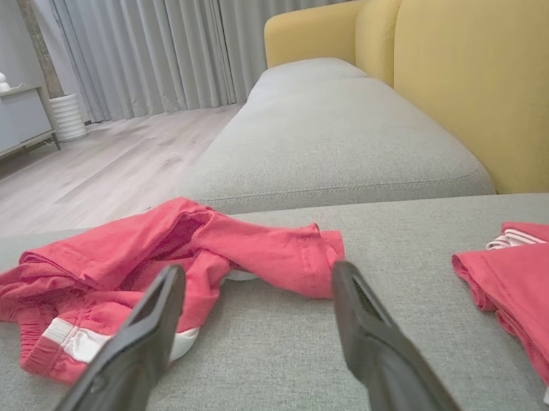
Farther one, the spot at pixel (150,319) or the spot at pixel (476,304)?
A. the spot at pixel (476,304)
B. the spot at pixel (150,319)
A
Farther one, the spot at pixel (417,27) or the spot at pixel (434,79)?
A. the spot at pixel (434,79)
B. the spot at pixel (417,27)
B
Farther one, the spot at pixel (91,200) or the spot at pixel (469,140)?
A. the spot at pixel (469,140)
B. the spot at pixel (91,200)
B
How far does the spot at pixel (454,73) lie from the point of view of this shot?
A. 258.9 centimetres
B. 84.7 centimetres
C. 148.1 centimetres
B
